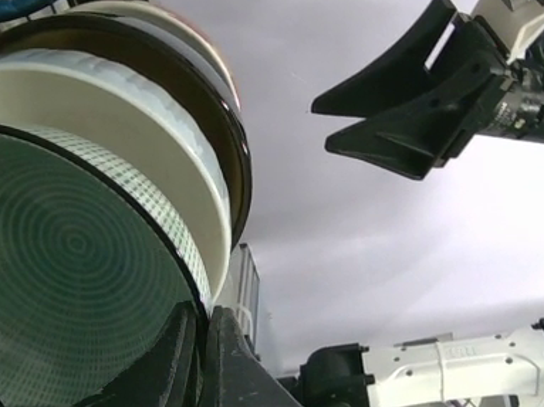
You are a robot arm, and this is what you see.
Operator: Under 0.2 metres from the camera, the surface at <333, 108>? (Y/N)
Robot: N.
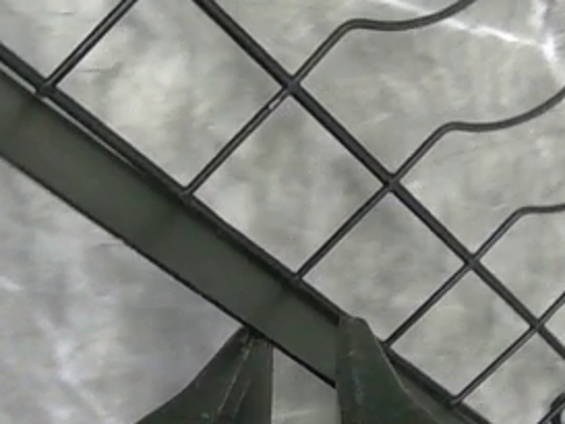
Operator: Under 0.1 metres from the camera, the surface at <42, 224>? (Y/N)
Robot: N.
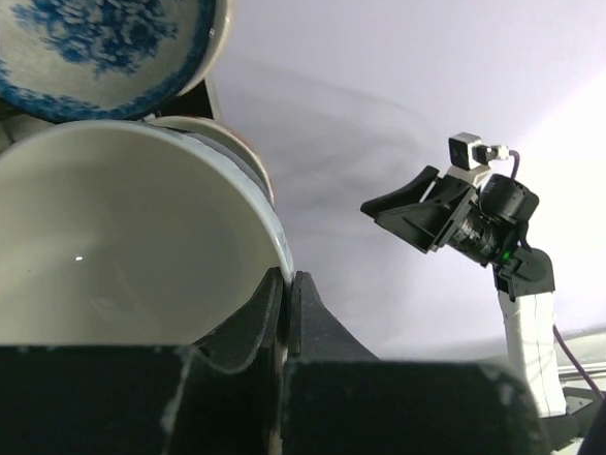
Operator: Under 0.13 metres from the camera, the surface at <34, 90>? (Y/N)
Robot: N.
